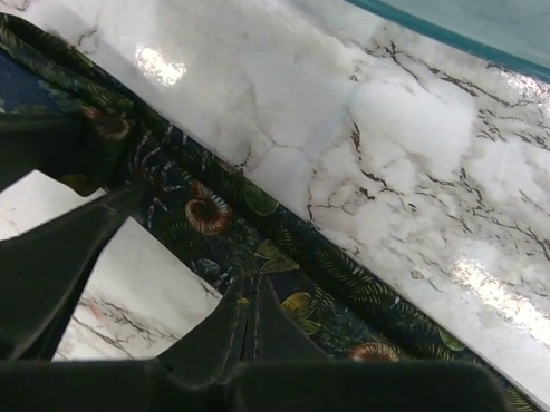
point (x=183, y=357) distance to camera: 7.9 cm
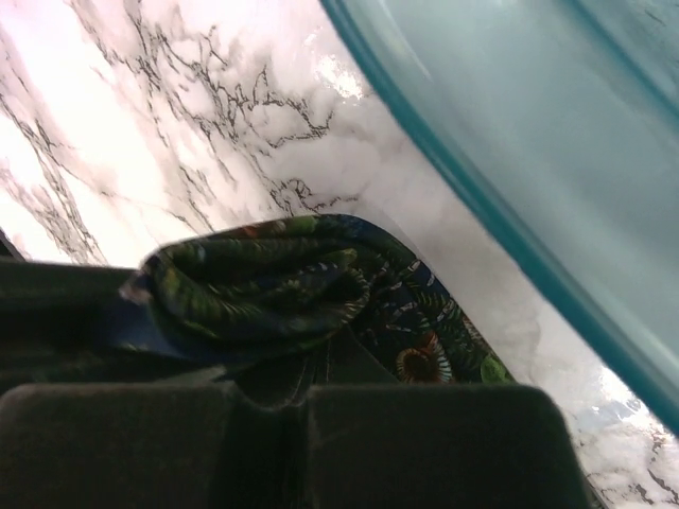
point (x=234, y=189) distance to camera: 15.9 cm
